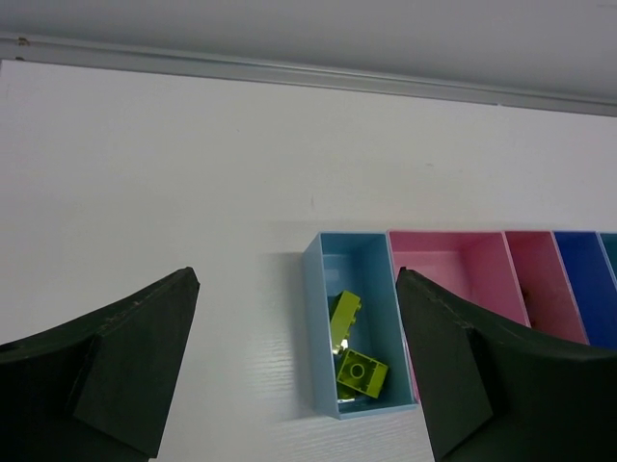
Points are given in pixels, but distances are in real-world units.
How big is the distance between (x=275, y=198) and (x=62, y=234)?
0.725 feet

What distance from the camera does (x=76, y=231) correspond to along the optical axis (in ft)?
1.222

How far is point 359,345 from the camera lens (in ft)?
1.331

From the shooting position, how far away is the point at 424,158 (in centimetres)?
53.7

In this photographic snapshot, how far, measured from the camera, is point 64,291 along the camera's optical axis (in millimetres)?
350

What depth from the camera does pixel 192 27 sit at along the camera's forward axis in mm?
487

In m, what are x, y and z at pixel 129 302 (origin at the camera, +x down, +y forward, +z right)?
(0.020, 0.107, -0.052)

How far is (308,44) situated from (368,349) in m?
0.422

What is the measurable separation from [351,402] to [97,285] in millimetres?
271

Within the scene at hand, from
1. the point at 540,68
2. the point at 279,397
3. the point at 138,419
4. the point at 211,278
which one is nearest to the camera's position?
the point at 138,419

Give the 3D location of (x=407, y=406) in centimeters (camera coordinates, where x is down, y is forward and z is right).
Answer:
(15.2, 32.5, 8.2)

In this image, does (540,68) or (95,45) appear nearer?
(95,45)

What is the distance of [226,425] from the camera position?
346 mm

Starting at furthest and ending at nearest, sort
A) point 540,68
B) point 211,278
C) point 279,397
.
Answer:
point 540,68 > point 211,278 > point 279,397

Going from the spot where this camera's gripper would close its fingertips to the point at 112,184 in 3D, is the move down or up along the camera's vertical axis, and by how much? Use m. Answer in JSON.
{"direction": "up", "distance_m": 0.069}

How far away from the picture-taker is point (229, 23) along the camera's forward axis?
19.32 inches

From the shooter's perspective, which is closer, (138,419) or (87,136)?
(138,419)

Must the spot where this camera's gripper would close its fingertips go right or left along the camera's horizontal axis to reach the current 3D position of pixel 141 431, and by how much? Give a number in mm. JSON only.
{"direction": "left", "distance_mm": 40}

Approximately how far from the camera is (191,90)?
47.1cm

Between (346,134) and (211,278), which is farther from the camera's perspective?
(346,134)

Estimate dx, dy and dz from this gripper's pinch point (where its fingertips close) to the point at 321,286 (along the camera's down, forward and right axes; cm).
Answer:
(3.4, 20.9, 1.6)

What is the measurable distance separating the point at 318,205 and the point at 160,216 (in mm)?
180

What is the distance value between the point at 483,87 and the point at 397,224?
0.351m

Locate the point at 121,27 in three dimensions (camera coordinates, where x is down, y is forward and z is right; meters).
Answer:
(-0.258, 0.472, -0.240)

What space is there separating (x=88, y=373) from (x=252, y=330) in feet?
1.032

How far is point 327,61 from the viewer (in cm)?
57.0

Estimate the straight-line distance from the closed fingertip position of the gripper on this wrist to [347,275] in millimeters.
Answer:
288
